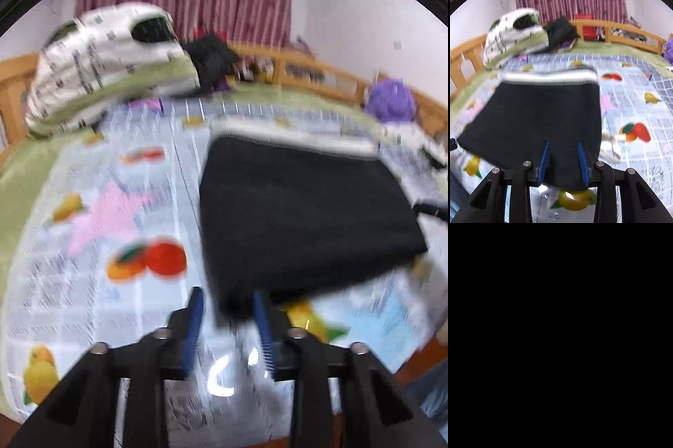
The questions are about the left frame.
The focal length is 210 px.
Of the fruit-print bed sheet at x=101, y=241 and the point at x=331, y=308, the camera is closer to the point at x=331, y=308.
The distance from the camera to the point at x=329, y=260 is one hundred sixty-three millimetres.
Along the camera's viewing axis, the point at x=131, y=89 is five hundred twelve millimetres out.
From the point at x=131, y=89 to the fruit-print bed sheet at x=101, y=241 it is five hundred fifty-one millimetres.
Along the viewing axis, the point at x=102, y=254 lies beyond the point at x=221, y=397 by eighty-five millimetres.
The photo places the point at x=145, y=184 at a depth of two hundred ninety-five millimetres.
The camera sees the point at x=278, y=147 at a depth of three hundred four millimetres.
